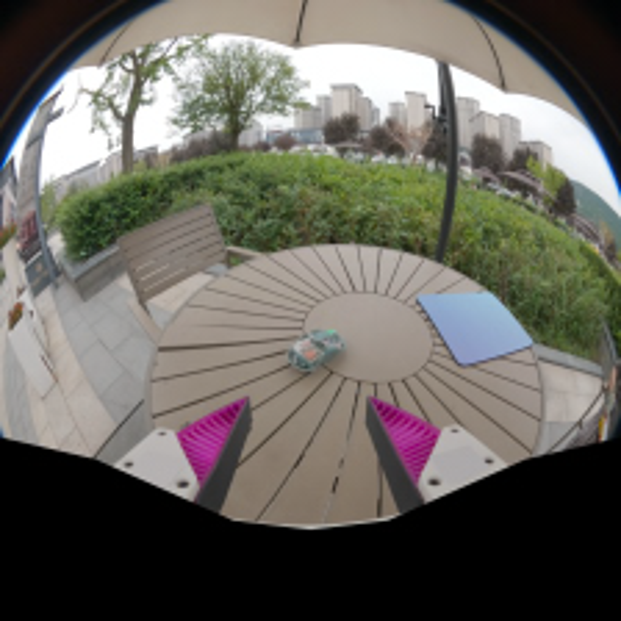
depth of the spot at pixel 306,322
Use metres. 0.451 m
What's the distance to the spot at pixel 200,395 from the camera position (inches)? 12.3 in
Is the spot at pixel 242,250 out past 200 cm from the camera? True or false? false
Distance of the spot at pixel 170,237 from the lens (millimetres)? 869 mm
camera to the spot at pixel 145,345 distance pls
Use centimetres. 141.9 cm
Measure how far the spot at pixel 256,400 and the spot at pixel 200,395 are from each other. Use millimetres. 85 mm
